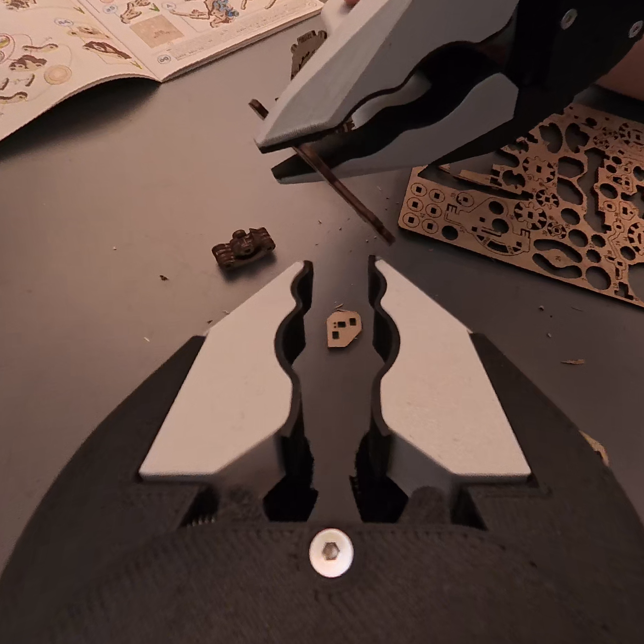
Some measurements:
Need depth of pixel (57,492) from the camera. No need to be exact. 7 centimeters
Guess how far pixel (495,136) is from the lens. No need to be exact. 15 centimeters
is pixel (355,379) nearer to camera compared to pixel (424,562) no
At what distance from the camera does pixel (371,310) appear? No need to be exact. 20 centimeters
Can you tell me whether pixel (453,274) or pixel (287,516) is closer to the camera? pixel (287,516)
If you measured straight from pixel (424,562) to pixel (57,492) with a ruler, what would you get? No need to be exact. 6 centimeters
